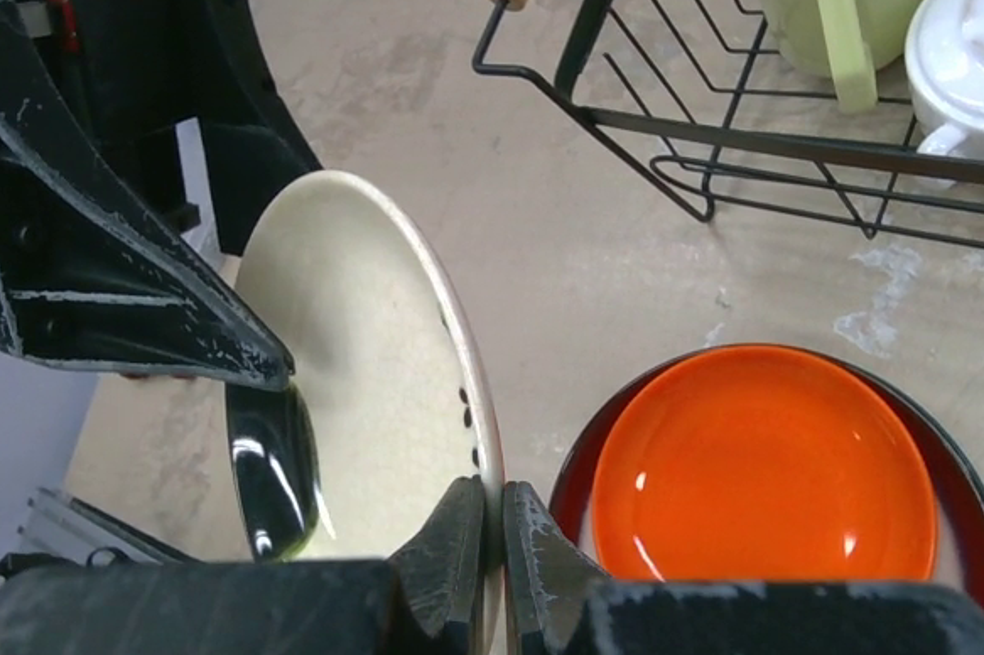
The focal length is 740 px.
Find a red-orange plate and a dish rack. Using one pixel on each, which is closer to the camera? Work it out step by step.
Red-orange plate: pixel (760, 476), depth ≈ 34.2 cm
Dish rack: pixel (675, 83), depth ≈ 48.4 cm
Depths: 34.2 < 48.4
Answer: red-orange plate
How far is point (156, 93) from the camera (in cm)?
23.9
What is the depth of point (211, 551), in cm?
60.6
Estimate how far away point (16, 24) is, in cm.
18.1
